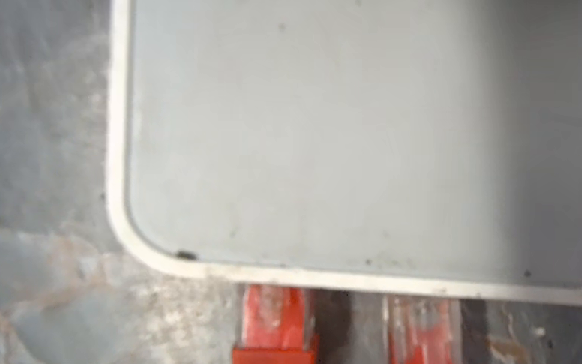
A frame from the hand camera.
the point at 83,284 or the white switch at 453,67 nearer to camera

The white switch at 453,67.

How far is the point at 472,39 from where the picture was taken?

7.3 cm.

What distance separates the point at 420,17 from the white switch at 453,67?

0.8 cm.

